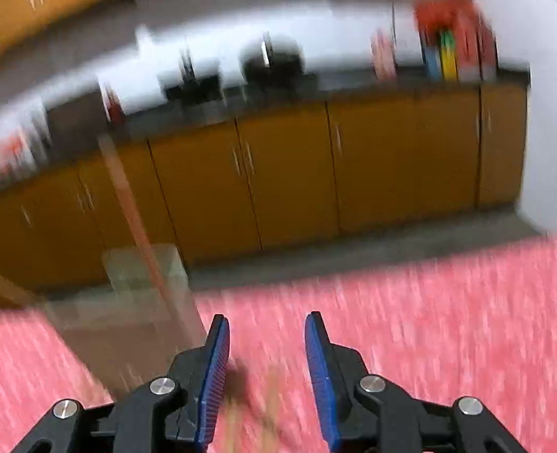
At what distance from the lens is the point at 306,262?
1.56 m

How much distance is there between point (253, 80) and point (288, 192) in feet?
1.89

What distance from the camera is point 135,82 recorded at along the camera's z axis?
1636mm

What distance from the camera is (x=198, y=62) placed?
1633 millimetres

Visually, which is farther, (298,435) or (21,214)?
(21,214)

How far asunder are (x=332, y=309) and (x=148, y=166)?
116.6 centimetres

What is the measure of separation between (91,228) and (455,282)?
5.003 feet

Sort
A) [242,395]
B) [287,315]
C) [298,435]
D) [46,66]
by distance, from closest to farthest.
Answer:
[298,435]
[242,395]
[287,315]
[46,66]

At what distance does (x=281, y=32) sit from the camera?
1604mm

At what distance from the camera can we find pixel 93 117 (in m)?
1.64

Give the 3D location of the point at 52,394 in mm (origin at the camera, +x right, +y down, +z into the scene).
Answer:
(-286, 210, 301)

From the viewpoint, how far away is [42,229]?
1.37m

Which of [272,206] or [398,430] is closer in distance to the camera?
[398,430]

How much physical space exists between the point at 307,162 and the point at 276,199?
0.694ft

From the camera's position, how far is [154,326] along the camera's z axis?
23.6cm

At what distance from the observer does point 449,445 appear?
0.197ft

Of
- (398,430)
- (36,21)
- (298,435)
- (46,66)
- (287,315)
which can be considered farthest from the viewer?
(46,66)

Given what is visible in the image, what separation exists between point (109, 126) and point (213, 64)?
0.70m

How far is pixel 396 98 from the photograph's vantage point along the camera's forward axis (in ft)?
4.21

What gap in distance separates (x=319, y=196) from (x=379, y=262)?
1.347 ft

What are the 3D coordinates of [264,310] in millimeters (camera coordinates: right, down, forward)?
(-17, 106, 409)

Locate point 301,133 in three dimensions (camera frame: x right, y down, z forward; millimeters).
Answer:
(95, -385, 1322)
